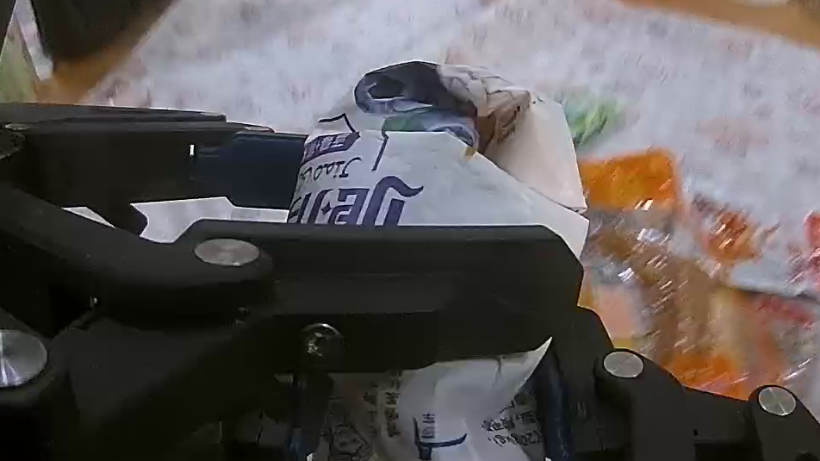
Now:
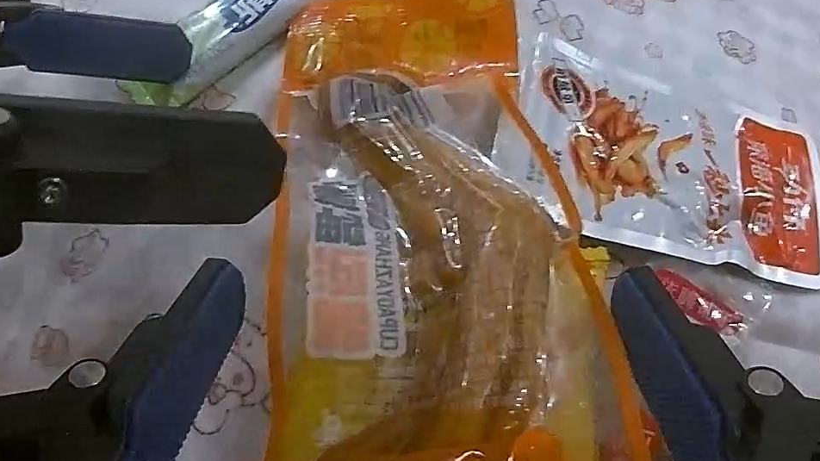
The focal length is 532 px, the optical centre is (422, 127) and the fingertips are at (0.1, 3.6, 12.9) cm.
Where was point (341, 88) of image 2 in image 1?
[586, 214]
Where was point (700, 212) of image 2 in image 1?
[785, 267]
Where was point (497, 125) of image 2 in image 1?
[673, 229]
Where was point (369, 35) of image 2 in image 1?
[591, 185]
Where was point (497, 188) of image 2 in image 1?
[679, 258]
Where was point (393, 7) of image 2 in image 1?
[602, 167]
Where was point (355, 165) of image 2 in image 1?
[605, 250]
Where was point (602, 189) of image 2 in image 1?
[727, 260]
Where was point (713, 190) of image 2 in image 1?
[792, 254]
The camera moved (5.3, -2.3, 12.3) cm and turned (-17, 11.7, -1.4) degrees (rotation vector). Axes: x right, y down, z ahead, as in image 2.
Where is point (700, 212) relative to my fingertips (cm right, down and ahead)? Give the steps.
Match in image 1: (785, 267)
Lens distortion: too large to triangulate
Depth by eye ≈ 14.7 cm
Right of the camera ≈ 8.6 cm
Down from the camera ≈ 2.6 cm
From the fingertips = (right, down, depth) - fingertips = (8.6, 2.6, 14.7) - (0.1, 3.6, 12.9) = (8.5, -1.0, 1.8) cm
Would closing now pinch that exact spot? no
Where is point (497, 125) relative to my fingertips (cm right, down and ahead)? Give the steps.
Match in image 1: (673, 229)
Lens distortion: too large to triangulate
Depth by eye ≈ 14.8 cm
Right of the camera = (x - centre x) * depth / focal length = (497 - 422) * 14.8 / 532 = 2.1 cm
Down from the camera = (y - centre y) * depth / focal length = (125 - 127) * 14.8 / 532 = -0.1 cm
From the fingertips = (right, down, depth) - fingertips = (2.1, -0.1, 14.8) - (0.1, 3.6, 12.9) = (2.0, -3.7, 1.9) cm
Would closing now pinch that exact spot? no
